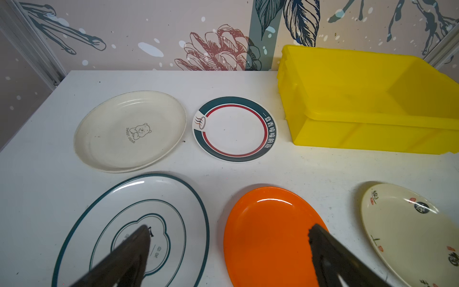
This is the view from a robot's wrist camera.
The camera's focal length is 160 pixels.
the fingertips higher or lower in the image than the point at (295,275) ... higher
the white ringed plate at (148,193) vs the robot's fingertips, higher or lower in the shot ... higher
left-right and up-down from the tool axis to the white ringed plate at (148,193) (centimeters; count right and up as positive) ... (-12.5, -9.9)
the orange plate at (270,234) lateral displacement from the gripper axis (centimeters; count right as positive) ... +6.5
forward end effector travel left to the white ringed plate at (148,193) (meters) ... 0.135
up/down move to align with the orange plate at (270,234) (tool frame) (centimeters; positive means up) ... -13.6
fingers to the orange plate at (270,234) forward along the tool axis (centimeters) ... 9.4
